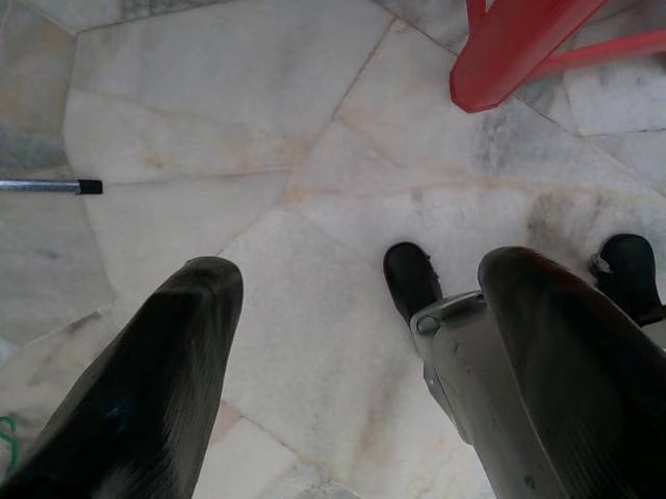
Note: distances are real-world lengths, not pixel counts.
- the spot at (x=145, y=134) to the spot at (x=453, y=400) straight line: 59.6 cm.
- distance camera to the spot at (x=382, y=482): 65.5 cm.
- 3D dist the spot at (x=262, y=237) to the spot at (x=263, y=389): 23.4 cm.
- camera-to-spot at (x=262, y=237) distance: 64.8 cm.
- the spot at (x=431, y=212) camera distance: 63.2 cm.
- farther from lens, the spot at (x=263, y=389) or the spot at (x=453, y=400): The spot at (x=263, y=389).
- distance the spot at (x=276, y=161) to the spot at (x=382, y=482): 51.7 cm.
